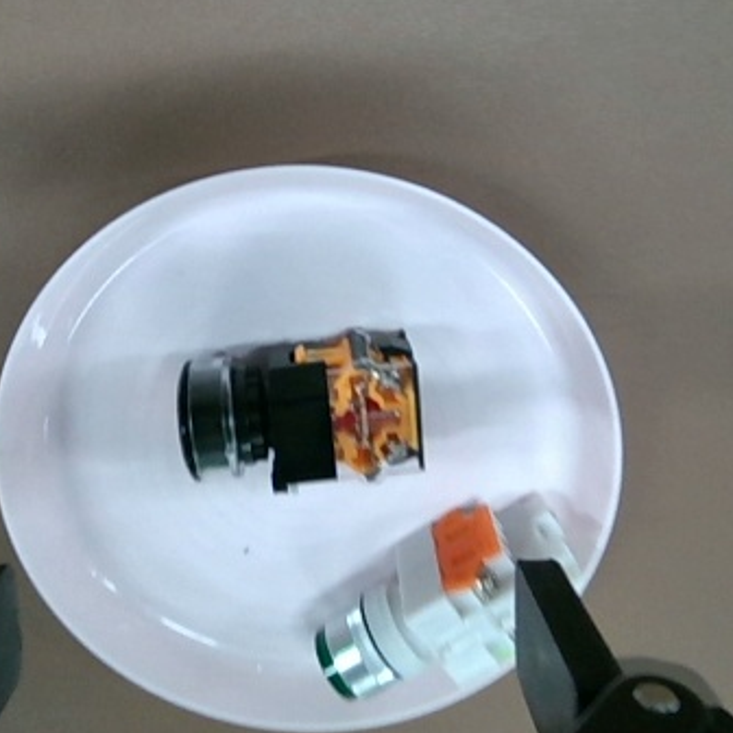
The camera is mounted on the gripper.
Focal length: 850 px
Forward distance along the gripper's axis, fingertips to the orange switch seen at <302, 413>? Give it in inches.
2.6 inches in the pointing direction.
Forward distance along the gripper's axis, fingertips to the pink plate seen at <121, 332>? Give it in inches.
3.7 inches in the pointing direction.
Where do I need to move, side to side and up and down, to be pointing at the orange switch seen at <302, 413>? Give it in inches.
Roughly 0.2 inches to the right and 0.5 inches up.
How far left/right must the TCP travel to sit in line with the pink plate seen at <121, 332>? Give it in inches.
Best guess: 1.9 inches to the left.
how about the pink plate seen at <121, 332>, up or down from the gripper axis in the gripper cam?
In the picture, up.
